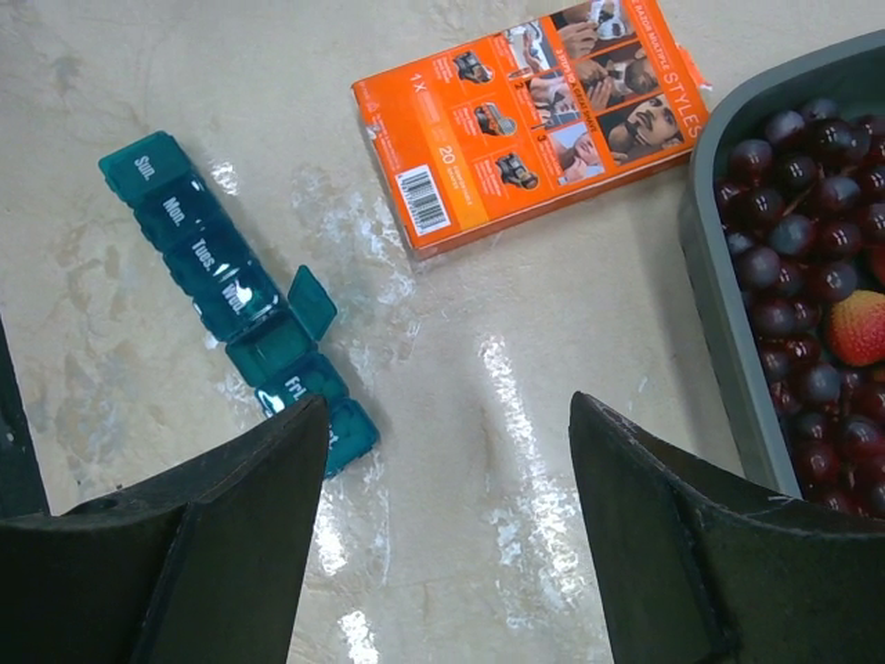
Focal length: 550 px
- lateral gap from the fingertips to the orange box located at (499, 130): Right by 26 millimetres.
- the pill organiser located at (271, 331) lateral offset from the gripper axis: Left by 93 millimetres.
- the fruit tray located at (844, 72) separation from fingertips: 268 millimetres.
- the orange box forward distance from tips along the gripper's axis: 186 millimetres.
